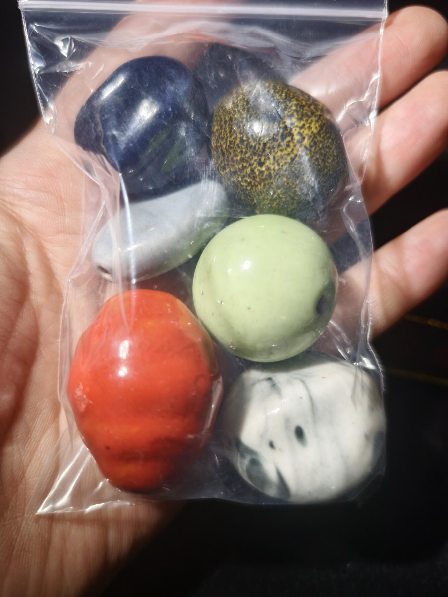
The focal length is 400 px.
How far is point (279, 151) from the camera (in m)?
0.074
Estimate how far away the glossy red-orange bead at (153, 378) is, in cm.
8.5
